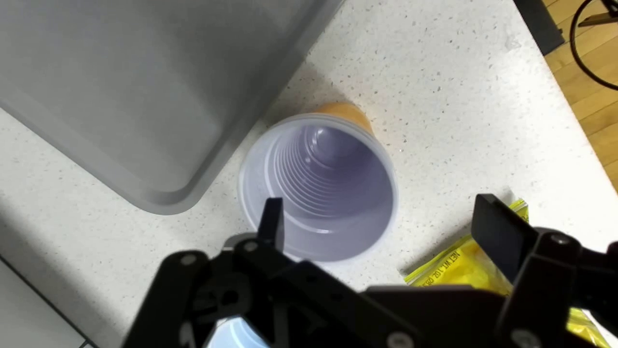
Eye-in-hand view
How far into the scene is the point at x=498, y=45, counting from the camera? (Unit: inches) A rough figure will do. 11
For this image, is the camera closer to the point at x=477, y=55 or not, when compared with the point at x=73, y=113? Yep
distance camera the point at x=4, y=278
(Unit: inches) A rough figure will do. 18
